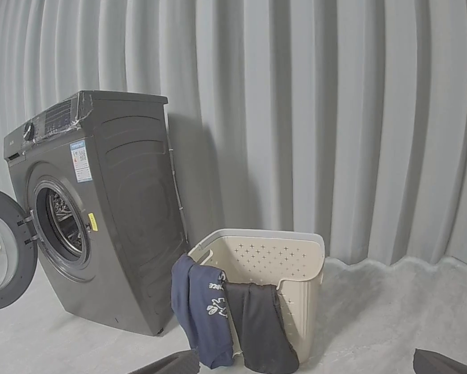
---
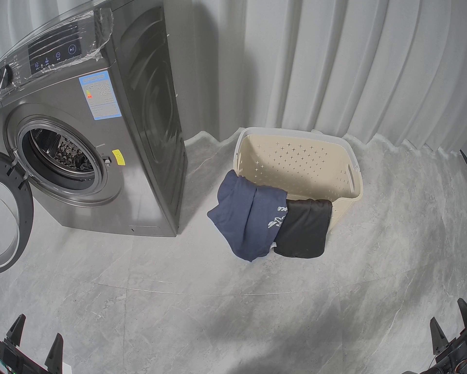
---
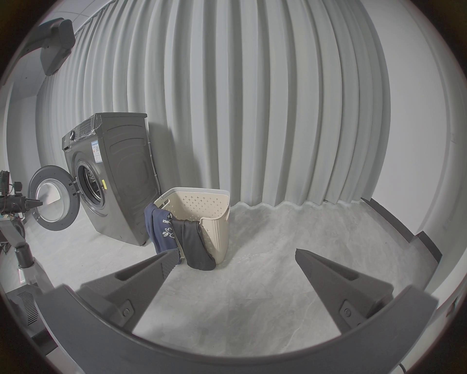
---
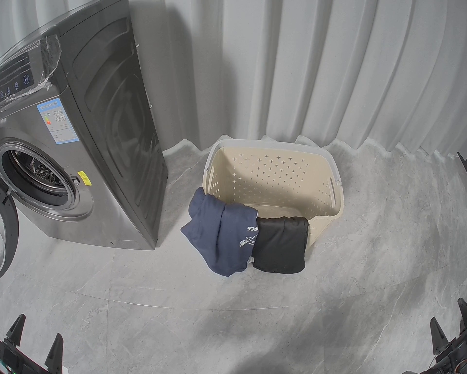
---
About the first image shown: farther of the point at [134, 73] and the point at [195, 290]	the point at [134, 73]
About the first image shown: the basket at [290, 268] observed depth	73.6 cm
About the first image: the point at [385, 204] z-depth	90.8 cm
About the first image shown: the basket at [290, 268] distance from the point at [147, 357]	60.8 cm
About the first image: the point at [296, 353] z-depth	49.8 cm
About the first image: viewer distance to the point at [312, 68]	85.0 cm
